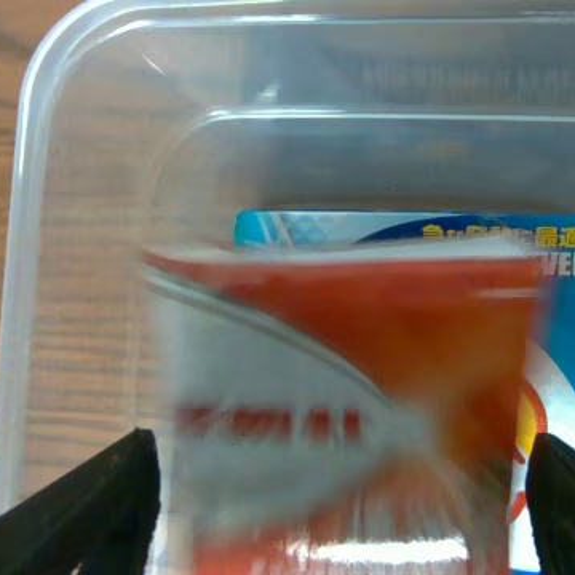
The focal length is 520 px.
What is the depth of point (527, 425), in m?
0.135
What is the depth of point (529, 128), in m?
0.171
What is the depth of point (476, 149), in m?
0.172
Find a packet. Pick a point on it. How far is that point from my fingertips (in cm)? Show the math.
Where the fingertips would meet: at (340, 475), depth ~ 9.5 cm
Packet: at (344, 350), depth ~ 10.0 cm
Ahead = object depth - fingertip depth = 10.0 - 9.5 = 0.5 cm
Right of the fingertips ~ 0.1 cm
Down from the fingertips ~ -2.2 cm
Straight-line distance = sqrt(ahead**2 + right**2 + down**2) = sqrt(0.5**2 + 0.1**2 + (-2.2)**2) = 2.3 cm
